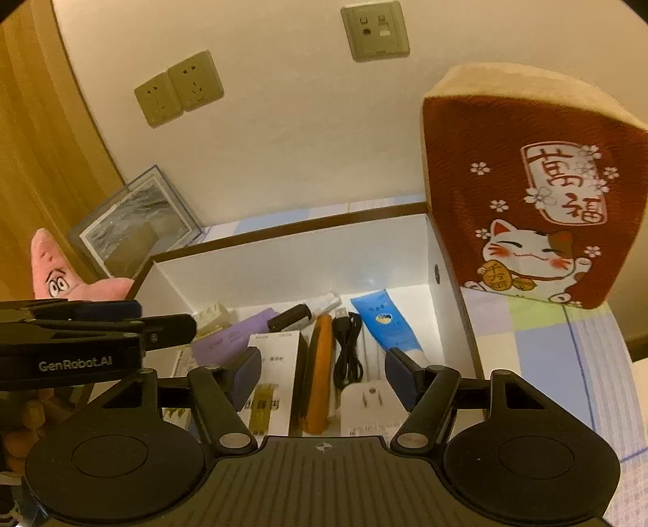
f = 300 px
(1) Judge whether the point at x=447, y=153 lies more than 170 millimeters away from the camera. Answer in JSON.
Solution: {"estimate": true}
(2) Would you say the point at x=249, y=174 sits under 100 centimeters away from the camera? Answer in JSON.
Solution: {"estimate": true}
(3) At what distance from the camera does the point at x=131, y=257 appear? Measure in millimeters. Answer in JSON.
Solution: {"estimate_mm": 488}
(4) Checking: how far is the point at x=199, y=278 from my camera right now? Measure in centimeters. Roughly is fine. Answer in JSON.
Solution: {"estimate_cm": 37}
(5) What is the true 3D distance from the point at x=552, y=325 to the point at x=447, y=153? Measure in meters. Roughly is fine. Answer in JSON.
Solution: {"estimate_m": 0.22}
